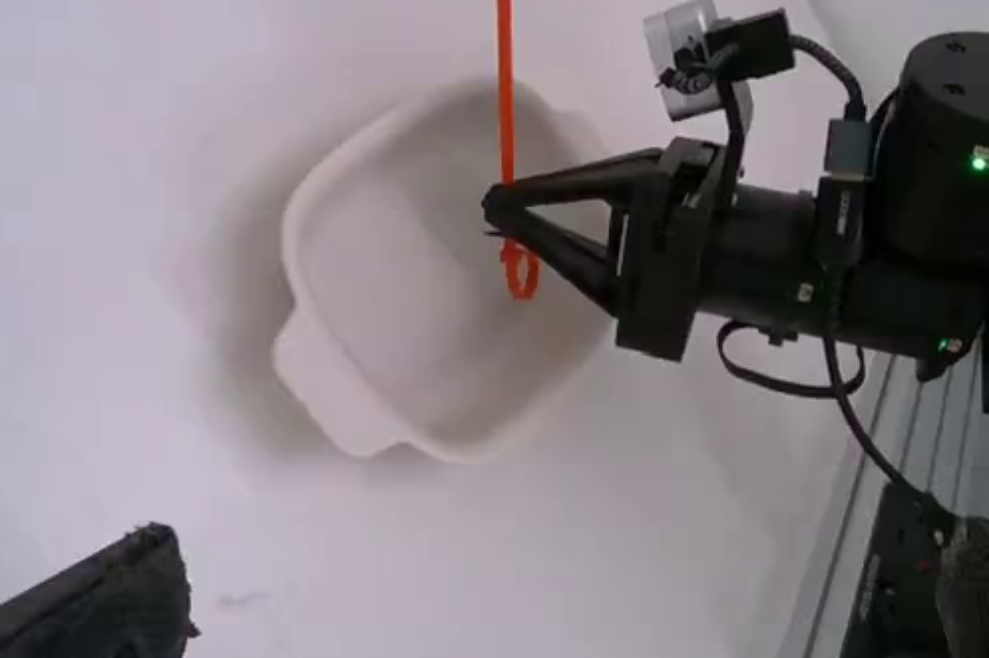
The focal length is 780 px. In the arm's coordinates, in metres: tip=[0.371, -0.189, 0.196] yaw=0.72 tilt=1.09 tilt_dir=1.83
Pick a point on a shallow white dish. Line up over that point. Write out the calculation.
Shallow white dish: at (406, 344)
Where the gripper would land: (109, 626)
Error right in the picture: about 0.097 m
Error up in the picture: about 0.124 m
Picture right, in the arm's axes = (cos(yaw), sin(yaw)) = (cos(0.72), sin(0.72)) = (0.752, 0.659)
Picture up, in the arm's axes = (-sin(yaw), cos(yaw)) = (-0.659, 0.752)
Move = error right * picture right + error up * picture up = 0.097 * (0.752, 0.659) + 0.124 * (-0.659, 0.752) = (-0.009, 0.157) m
New position = tip + move = (0.371, -0.189) + (-0.009, 0.157) = (0.362, -0.032) m
Distance to move = sqrt((-0.009)^2 + 0.157^2) = 0.157 m
Lined up to begin with (within 0.02 m)? 0.157 >= 0.02, so no
